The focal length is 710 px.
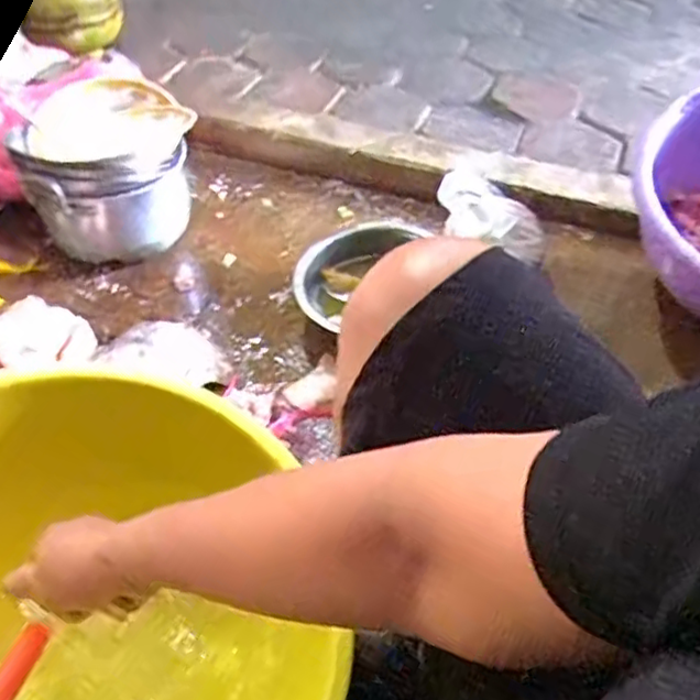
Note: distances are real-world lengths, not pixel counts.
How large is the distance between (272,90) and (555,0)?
754 millimetres

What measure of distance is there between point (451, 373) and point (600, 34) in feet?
5.15

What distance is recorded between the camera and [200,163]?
4.216 feet

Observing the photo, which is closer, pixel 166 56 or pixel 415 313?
pixel 415 313

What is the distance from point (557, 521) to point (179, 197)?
976 millimetres

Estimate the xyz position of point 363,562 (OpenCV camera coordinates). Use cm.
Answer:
(0.6, 9.9, 32.9)

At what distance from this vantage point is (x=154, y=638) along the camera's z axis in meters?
0.61

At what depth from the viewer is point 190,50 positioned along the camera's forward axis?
64.76 inches

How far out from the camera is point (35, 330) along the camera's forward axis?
0.92m

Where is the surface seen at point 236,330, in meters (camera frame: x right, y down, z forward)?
(-0.163, -0.028, 1.012)

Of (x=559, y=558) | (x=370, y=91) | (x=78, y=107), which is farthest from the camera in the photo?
(x=370, y=91)

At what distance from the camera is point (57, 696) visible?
1.909 ft

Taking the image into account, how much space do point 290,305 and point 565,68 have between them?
3.137ft

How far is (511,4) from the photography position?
67.77 inches

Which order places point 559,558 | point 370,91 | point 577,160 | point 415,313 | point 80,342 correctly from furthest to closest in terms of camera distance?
point 370,91 → point 577,160 → point 80,342 → point 415,313 → point 559,558

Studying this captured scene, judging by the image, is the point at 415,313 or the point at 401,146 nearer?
the point at 415,313

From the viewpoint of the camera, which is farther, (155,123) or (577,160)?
(577,160)

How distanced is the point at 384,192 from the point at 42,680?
91.3cm

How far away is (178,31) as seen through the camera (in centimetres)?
165.0

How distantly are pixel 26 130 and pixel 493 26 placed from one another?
1.19 meters

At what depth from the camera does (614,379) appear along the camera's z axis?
39.1 cm

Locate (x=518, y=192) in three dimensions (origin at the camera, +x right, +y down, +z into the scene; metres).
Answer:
(0.279, -0.261, 1.167)

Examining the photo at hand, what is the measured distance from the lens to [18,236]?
45.34 inches
